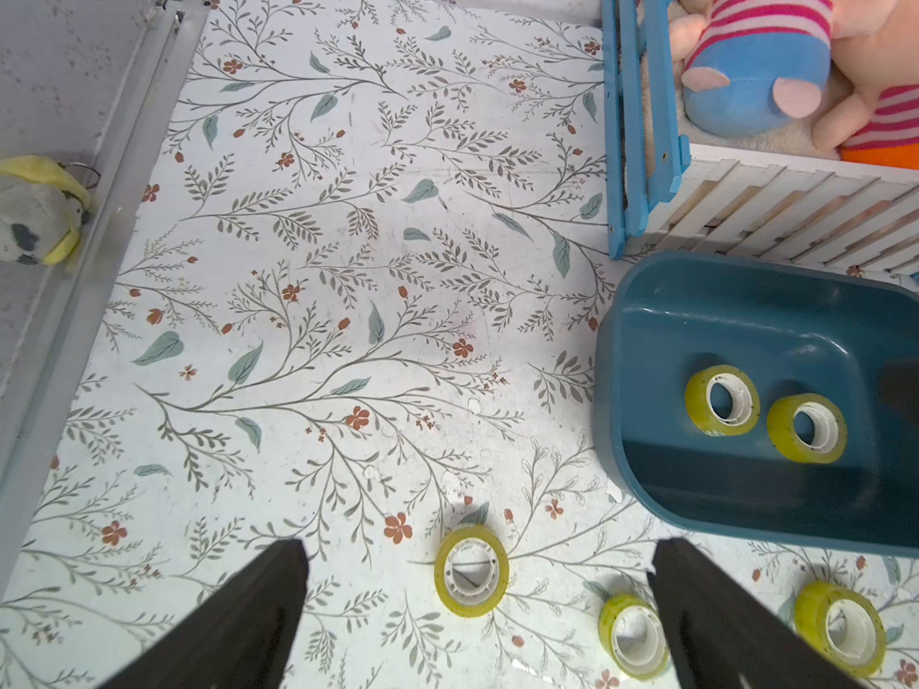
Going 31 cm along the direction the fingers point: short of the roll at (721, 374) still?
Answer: no
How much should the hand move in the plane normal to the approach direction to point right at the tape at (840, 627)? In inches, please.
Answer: 9.5 in right / 7.8 in down
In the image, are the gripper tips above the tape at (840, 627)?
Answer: yes
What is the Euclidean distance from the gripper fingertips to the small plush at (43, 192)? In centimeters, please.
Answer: 41.1 cm
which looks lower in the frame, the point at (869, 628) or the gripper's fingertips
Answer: the point at (869, 628)
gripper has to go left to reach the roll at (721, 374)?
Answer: no
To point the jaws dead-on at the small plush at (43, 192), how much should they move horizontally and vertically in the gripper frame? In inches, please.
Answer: 13.0 in left / 2.0 in up
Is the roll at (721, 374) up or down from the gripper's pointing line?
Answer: down
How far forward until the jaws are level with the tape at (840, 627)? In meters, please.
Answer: 0.091 m
